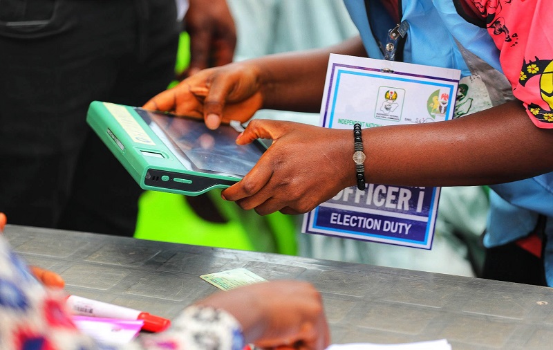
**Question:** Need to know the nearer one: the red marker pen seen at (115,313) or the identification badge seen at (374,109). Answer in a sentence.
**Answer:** Of the red marker pen seen at (115,313) and the identification badge seen at (374,109), the shallower in depth is the red marker pen.

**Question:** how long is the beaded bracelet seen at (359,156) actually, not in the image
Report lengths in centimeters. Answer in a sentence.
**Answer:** A ruler laid along the beaded bracelet seen at (359,156) would read about 6.9 centimeters.

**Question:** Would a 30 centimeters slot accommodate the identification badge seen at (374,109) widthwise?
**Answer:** Yes

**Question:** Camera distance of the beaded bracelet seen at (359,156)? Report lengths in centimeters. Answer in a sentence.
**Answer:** Looking through the camera, the beaded bracelet seen at (359,156) is about 108.1 centimeters away.

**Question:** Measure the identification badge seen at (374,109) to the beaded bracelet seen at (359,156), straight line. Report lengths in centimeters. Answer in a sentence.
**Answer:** The identification badge seen at (374,109) and the beaded bracelet seen at (359,156) are 9.7 centimeters apart.

